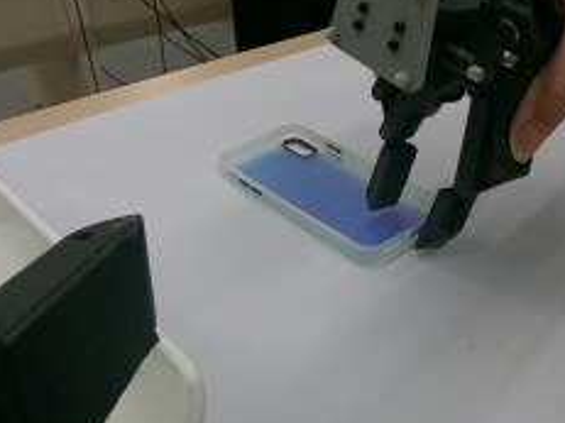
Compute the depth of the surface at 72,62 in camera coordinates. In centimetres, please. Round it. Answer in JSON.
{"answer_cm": 169}
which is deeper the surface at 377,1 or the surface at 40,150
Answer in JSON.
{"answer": "surface at 40,150"}
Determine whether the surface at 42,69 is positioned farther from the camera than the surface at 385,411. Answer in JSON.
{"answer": true}
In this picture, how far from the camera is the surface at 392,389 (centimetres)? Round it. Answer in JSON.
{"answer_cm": 22}
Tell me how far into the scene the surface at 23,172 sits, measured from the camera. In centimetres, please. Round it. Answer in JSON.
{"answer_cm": 38}
